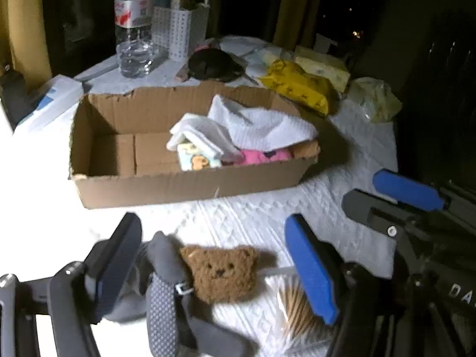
Query: Should the brown plush bear go down or up in the frame in order to reach the cardboard box at x=122, y=163?
Result: up
Query: Is the cardboard box at x=122, y=163 farther from the camera or closer to it than the brown plush bear?
Result: farther
Query: In the photo, is the cardboard box at x=122, y=163 further right or further left than the cloth at x=262, y=130?
Result: left
Query: which way does the cardboard box at x=122, y=163 need to move to get to the brown plush bear? left or right?
Result: right
Query: The cloth at x=262, y=130 doesn't move. Which direction in the frame, up or down, does the brown plush bear have to travel to reach it?
Result: up
Query: Is the cloth at x=262, y=130 under 30 mm wide? Answer yes or no.
Result: no
